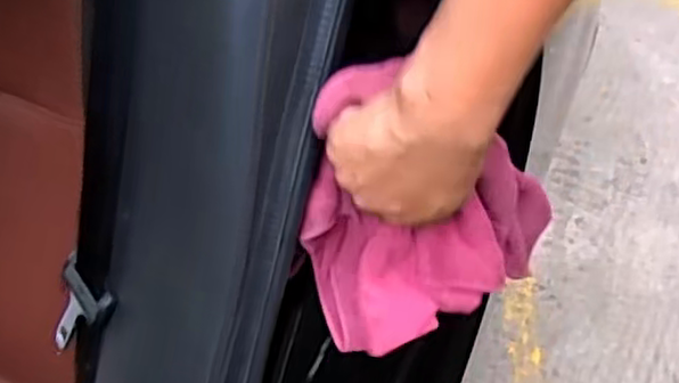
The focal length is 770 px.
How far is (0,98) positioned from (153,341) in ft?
0.778

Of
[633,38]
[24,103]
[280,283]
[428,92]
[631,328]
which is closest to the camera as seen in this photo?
[428,92]

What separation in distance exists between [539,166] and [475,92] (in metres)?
1.310

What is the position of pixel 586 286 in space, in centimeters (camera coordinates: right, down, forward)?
(46.9, 18.1, 147.3)

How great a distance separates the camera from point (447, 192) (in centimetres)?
43.9

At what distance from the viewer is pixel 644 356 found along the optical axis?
138.3 centimetres

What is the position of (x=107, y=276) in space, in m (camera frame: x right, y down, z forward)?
(-0.175, 0.064, 0.577)

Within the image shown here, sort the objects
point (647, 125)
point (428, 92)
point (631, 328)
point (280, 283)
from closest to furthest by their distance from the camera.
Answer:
point (428, 92)
point (280, 283)
point (631, 328)
point (647, 125)

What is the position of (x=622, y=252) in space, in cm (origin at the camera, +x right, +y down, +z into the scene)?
(55.8, 12.0, 153.0)

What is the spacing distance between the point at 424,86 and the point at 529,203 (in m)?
0.190

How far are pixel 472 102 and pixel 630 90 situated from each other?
1535 millimetres

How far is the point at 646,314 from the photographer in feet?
4.728

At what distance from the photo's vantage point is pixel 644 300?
57.40 inches

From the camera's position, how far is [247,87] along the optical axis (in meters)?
0.492

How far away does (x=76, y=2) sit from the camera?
0.563m

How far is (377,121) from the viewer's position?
0.430 metres

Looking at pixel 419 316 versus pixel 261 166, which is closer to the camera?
pixel 261 166

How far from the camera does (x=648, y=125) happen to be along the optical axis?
1710mm

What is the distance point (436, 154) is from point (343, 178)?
0.217ft

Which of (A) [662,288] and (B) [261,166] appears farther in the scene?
(A) [662,288]

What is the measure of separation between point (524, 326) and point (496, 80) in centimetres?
110.1

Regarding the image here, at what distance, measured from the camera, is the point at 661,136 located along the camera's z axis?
169.0 centimetres

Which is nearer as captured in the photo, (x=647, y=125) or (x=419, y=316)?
(x=419, y=316)
